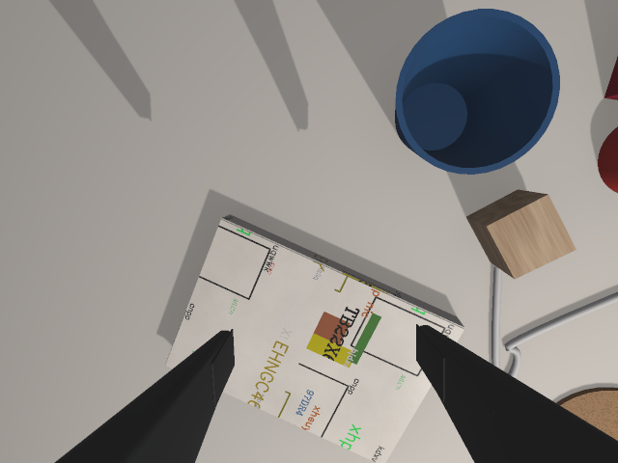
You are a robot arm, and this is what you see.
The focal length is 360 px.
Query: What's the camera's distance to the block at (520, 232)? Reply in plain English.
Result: The photo places the block at (520, 232) at a depth of 21.2 centimetres.
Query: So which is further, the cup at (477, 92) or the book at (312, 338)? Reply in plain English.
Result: As for the cup at (477, 92) and the book at (312, 338), the farther away is the book.
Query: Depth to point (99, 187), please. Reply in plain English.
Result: Looking through the camera, point (99, 187) is about 27.5 centimetres away.
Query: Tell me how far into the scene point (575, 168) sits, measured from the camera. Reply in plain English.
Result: Point (575, 168) appears at a camera distance of 23.7 centimetres.
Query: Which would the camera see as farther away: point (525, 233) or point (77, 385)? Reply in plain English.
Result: Of the two, point (525, 233) and point (77, 385), the farther is point (77, 385).
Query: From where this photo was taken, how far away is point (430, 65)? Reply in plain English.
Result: Along the camera's viewing axis, point (430, 65) is 19.8 centimetres out.
